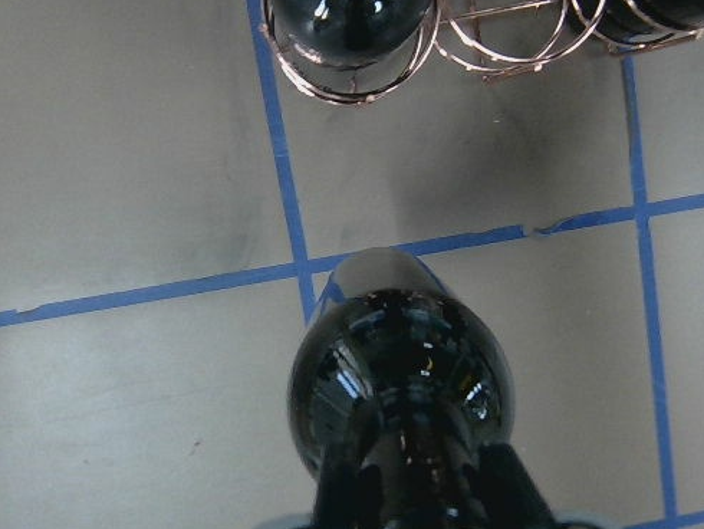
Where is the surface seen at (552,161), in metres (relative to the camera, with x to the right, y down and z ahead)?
(0.136, -0.070, 0.444)

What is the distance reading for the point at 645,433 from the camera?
484mm

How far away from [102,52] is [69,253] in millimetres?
131

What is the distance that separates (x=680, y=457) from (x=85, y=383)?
427 mm

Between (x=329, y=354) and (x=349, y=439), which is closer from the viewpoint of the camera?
(x=349, y=439)

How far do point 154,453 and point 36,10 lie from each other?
0.981 ft

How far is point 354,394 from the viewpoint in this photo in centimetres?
19.3

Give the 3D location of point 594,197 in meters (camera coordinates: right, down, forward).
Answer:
(0.167, -0.046, 0.450)

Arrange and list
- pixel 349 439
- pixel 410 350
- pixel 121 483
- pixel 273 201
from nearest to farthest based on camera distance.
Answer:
pixel 349 439 < pixel 410 350 < pixel 273 201 < pixel 121 483

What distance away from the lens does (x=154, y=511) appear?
1.561 feet

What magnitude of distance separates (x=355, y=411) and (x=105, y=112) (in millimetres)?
315

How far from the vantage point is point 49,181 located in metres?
0.431

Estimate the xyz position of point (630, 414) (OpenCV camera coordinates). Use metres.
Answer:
(0.202, 0.109, 0.481)

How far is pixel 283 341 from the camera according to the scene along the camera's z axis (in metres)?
0.458

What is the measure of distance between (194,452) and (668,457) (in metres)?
0.343

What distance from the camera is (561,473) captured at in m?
0.486

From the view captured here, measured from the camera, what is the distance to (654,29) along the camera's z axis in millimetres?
343

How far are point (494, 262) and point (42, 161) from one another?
304 mm

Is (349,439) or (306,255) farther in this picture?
(306,255)

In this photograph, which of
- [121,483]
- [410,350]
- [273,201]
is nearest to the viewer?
[410,350]

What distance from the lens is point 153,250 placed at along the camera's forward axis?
442mm

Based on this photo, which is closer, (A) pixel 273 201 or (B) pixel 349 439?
(B) pixel 349 439

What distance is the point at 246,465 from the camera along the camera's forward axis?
1.552 ft
